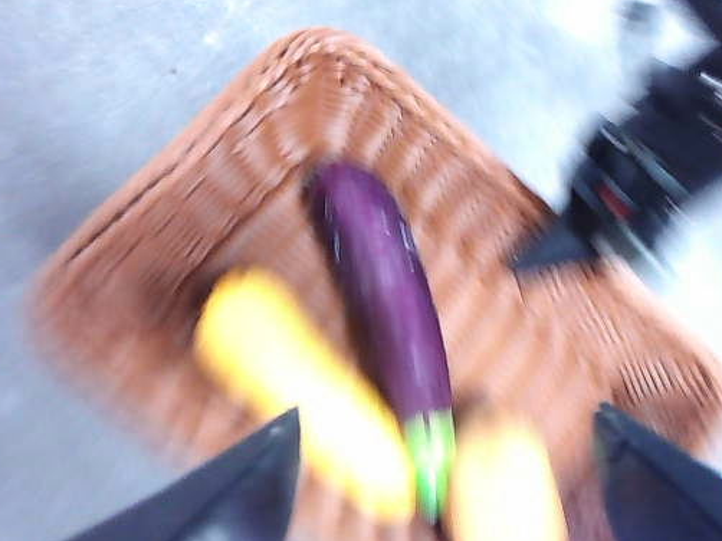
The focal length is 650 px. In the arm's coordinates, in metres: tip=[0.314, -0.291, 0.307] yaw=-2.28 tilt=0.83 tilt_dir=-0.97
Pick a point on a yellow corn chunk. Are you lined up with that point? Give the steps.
Yellow corn chunk: pixel (301, 370)
Where the gripper would land if lowered vertically: (317, 539)
Error right in the image ≈ -0.022 m
Error up in the image ≈ 0.067 m
Image right, in the arm's axes = (cos(yaw), sin(yaw)) = (cos(-2.28), sin(-2.28)) = (-0.651, -0.759)
Image up, in the arm's axes = (-sin(yaw), cos(yaw)) = (0.759, -0.651)
Move = error right * image right + error up * image up = -0.022 * (-0.651, -0.759) + 0.067 * (0.759, -0.651) = (0.065, -0.027) m
New position = tip + move = (0.314, -0.291) + (0.065, -0.027) = (0.379, -0.318) m
Distance to move = sqrt(0.065^2 + (-0.027)^2) = 0.070 m
Lined up (within 0.02 m)? 0.070 >= 0.02, so no
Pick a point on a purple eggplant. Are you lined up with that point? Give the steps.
Purple eggplant: pixel (358, 216)
Where the gripper would land if lowered vertically: (317, 539)
Error right in the image ≈ -0.001 m
Error up in the image ≈ 0.151 m
Image right, in the arm's axes = (cos(yaw), sin(yaw)) = (cos(-2.28), sin(-2.28)) = (-0.651, -0.759)
Image up, in the arm's axes = (-sin(yaw), cos(yaw)) = (0.759, -0.651)
Move = error right * image right + error up * image up = -0.001 * (-0.651, -0.759) + 0.151 * (0.759, -0.651) = (0.115, -0.098) m
New position = tip + move = (0.314, -0.291) + (0.115, -0.098) = (0.429, -0.389) m
Distance to move = sqrt(0.115^2 + (-0.098)^2) = 0.151 m
Lined up (within 0.02 m)? 0.151 >= 0.02, so no
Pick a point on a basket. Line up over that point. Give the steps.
Basket: pixel (557, 341)
Where the gripper would land if lowered vertically: (317, 539)
Error right in the image ≈ 0.133 m
Error up in the image ≈ 0.113 m
Image right, in the arm's axes = (cos(yaw), sin(yaw)) = (cos(-2.28), sin(-2.28)) = (-0.651, -0.759)
Image up, in the arm's axes = (-sin(yaw), cos(yaw)) = (0.759, -0.651)
Move = error right * image right + error up * image up = 0.133 * (-0.651, -0.759) + 0.113 * (0.759, -0.651) = (-0.001, -0.175) m
New position = tip + move = (0.314, -0.291) + (-0.001, -0.175) = (0.313, -0.466) m
Distance to move = sqrt((-0.001)^2 + (-0.175)^2) = 0.175 m
Already lined up (within 0.02 m)? 0.175 >= 0.02, so no
